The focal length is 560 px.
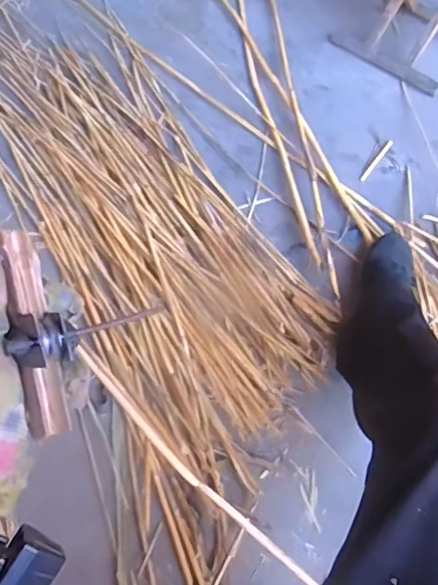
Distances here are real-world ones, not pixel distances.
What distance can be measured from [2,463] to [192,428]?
531mm

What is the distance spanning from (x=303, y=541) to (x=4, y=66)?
3.765 ft

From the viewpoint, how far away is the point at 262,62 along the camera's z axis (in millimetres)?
1293

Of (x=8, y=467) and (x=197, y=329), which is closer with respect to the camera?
(x=8, y=467)

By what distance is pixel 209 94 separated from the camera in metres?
1.240

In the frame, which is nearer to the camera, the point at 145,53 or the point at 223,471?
the point at 223,471

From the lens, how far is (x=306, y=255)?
1.022m

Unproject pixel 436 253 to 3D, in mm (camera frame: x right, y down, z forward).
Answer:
(392, -70, 988)

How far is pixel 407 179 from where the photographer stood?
1.097m

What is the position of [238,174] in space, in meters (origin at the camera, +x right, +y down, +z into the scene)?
(0.040, -0.239, 1.119)

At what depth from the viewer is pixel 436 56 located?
1282 millimetres

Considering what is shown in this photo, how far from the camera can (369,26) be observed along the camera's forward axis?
1.386 meters

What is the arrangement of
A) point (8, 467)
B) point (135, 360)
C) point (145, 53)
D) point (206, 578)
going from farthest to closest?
point (145, 53) > point (135, 360) > point (206, 578) > point (8, 467)

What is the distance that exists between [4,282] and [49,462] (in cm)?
56.3

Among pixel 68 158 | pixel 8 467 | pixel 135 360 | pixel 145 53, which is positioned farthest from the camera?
pixel 145 53

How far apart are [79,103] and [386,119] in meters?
0.665

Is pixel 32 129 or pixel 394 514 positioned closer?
pixel 394 514

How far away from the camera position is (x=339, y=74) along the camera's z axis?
1.335m

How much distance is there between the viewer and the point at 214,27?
1394 millimetres

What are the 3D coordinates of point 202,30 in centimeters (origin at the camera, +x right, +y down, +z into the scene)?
(-4.2, -66.0, 138.8)

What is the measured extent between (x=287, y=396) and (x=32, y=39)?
1.038m

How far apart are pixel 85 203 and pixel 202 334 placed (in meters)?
0.355

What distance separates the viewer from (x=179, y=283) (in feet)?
3.035
